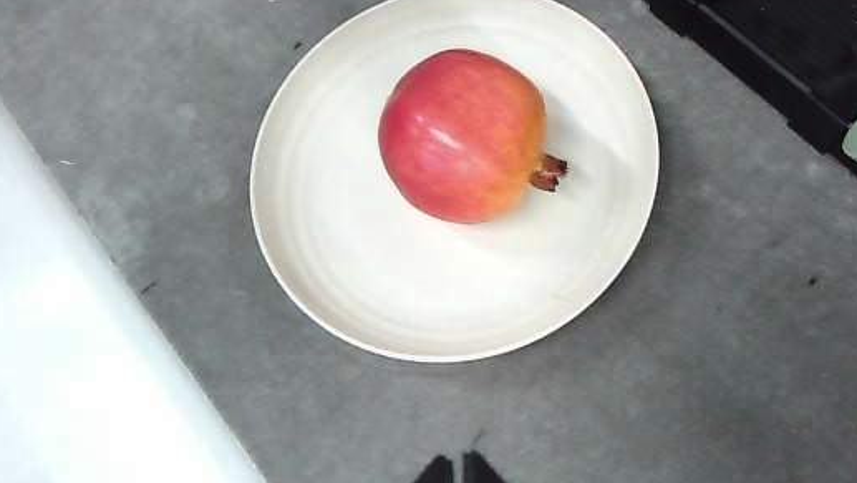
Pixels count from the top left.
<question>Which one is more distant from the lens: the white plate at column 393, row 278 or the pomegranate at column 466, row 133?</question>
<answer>That would be the white plate.</answer>
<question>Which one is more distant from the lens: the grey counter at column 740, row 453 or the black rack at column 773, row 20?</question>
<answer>That would be the black rack.</answer>
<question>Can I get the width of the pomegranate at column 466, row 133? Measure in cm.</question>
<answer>roughly 7.6 centimeters</answer>
